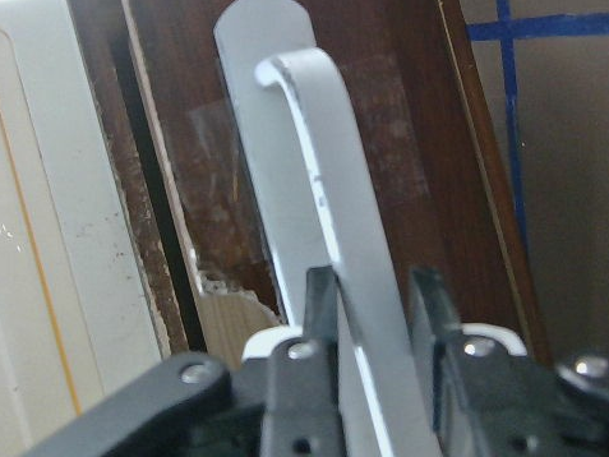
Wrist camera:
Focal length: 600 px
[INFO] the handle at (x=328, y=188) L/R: left
